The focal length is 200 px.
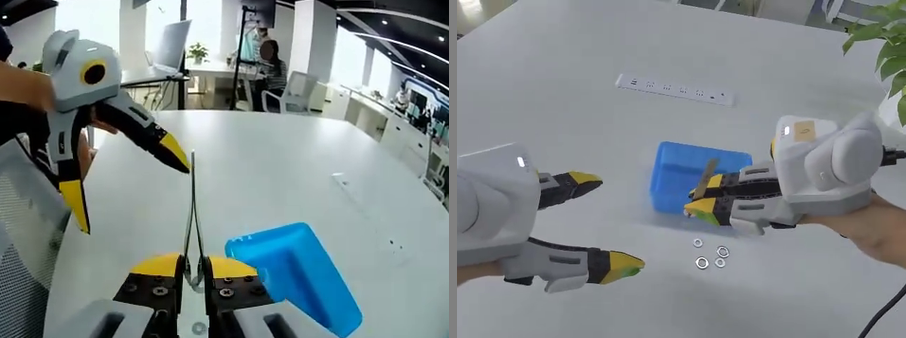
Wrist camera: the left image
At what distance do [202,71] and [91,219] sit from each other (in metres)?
2.055

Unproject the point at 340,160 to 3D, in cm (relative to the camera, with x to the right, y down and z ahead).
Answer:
(36.1, -2.3, 54.4)

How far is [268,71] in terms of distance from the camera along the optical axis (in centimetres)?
208.3

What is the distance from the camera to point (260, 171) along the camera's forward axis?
438 mm

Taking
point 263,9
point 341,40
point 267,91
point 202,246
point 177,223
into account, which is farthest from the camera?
point 341,40

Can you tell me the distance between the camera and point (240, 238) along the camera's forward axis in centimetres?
22.3

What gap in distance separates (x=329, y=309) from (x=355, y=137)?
81.8 cm

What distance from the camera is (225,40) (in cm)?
338.9

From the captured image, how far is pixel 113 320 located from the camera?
0.045 metres

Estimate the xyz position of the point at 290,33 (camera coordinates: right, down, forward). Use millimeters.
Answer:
(1520, -2851, 3398)

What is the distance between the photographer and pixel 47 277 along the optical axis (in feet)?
0.541

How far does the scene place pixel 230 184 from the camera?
1.269 ft

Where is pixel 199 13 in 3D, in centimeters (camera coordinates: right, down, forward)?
(-36.6, -298.7, 299.9)

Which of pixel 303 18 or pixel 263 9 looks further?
pixel 303 18

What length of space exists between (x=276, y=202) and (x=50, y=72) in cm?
38.6

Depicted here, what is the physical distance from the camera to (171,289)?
0.069 m

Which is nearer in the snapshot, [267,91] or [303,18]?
[267,91]

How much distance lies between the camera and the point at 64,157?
5.58 inches

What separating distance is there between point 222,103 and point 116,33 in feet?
9.025

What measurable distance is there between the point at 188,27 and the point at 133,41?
3.602 meters

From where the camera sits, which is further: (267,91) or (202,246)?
(267,91)

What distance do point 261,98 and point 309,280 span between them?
2246 millimetres

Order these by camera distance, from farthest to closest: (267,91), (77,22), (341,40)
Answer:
(341,40) > (77,22) > (267,91)
